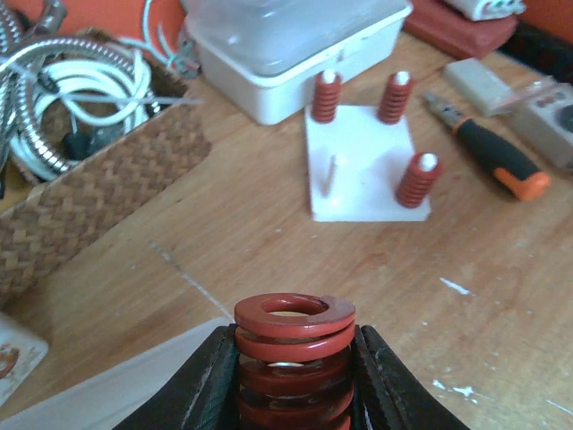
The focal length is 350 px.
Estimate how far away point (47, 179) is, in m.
0.277
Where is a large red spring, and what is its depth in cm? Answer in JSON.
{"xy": [295, 363], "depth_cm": 7.7}
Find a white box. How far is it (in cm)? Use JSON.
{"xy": [269, 98], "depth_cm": 38.4}
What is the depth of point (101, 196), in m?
0.300
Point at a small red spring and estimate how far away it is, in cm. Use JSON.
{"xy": [424, 169], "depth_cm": 31.1}
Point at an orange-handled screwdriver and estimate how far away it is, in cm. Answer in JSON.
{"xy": [496, 156], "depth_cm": 37.7}
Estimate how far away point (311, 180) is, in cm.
36.4
